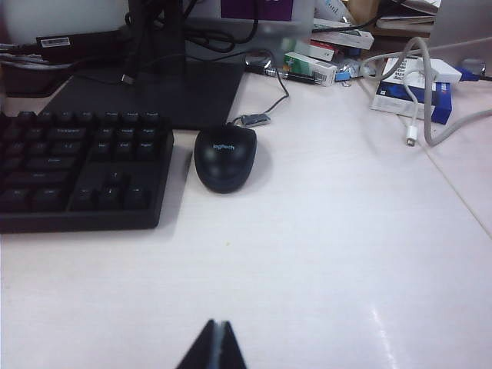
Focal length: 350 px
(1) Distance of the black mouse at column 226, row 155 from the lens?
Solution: around 325 mm
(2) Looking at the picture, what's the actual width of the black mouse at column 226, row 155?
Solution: around 58 mm
